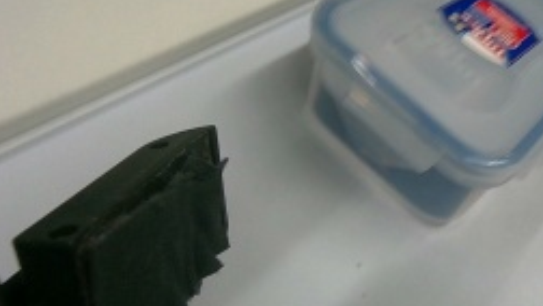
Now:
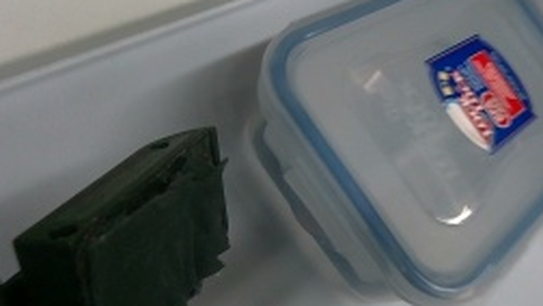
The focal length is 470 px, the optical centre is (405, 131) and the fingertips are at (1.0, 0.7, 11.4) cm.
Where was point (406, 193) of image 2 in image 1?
[443, 96]
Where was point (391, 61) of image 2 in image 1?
[410, 12]
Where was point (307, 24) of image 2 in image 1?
out of view
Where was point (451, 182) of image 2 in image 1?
[478, 87]
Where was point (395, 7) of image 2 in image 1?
out of view
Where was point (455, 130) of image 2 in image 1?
[472, 52]
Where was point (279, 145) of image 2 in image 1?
[333, 78]
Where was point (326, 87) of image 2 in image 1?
[363, 32]
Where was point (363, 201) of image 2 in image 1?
[410, 104]
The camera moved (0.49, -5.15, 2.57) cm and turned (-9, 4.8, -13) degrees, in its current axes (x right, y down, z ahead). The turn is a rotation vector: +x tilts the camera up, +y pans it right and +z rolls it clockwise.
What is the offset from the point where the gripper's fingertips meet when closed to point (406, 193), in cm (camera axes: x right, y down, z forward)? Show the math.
Match in image 1: (443, 96)
Lens distortion: small
Without the rotation = (443, 96) rotated by (9, -4.8, 13) degrees = (420, 26)
Parallax in y = 26 - 193 = -167 px
Pixels from centre = 26 - 131 = -105 px
Depth = (focal length * move down - pixels from centre * move ahead) / parallax = (470 * (-5.15) - (-105) * 2.57) / (-167) = (-2420.5 - (-269.85)) / (-167) = -2150.65 / (-167) = 12.9 cm
Right of the camera = (x - centre x) * depth / focal length = (406 - 405) * 12.9 / 470 = 0.0 cm
Down from the camera = (y - centre y) * depth / focal length = (193 - 131) * 12.9 / 470 = 1.7 cm
From the fingertips = (right, down, depth) - fingertips = (0.0, 1.7, 12.9) - (1.0, 0.7, 11.4) = (-1.0, 1.0, 1.5) cm
If I closed now, would that point be between the fingertips? maybe
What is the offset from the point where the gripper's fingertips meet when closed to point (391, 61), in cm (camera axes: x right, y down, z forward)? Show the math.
Match in image 1: (410, 12)
Lens distortion: small
Without the rotation = (410, 12) rotated by (9, -4.8, 13) degrees = (407, -70)
Parallax in y = -70 - 61 = -131 px
Pixels from centre = -70 - 131 = -201 px
Depth = (focal length * move down - pixels from centre * move ahead) / parallax = (470 * (-5.15) - (-201) * 2.57) / (-131) = (-2420.5 - (-516.57)) / (-131) = -1903.93 / (-131) = 14.5 cm
Right of the camera = (x - centre x) * depth / focal length = (391 - 405) * 14.5 / 470 = -0.4 cm
Down from the camera = (y - centre y) * depth / focal length = (61 - 131) * 14.5 / 470 = -2.2 cm
From the fingertips = (right, down, depth) - fingertips = (-0.4, -2.2, 14.5) - (1.0, 0.7, 11.4) = (-1.4, -2.9, 3.1) cm
If I closed now, would that point be between the fingertips? no
